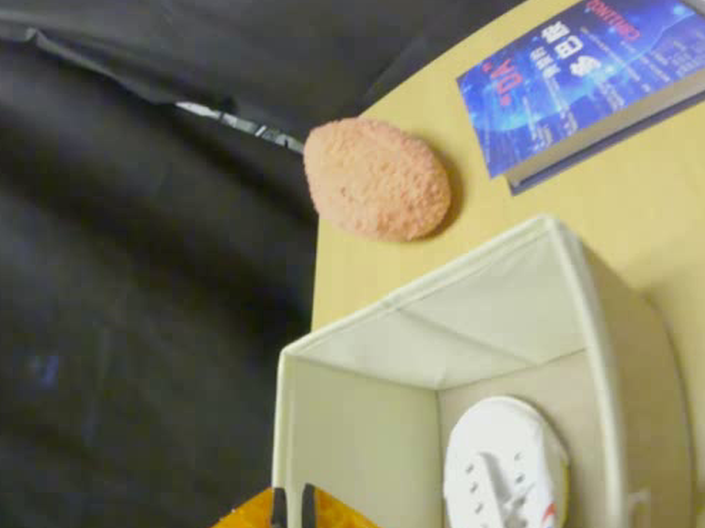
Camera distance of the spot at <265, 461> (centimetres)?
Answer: 60.1 centimetres
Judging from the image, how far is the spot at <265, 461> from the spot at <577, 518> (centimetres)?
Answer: 48.1 centimetres
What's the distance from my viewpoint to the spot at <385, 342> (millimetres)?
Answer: 271 millimetres
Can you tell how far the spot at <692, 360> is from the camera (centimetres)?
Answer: 23.8 centimetres
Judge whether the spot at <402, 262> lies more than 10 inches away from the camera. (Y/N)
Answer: Y
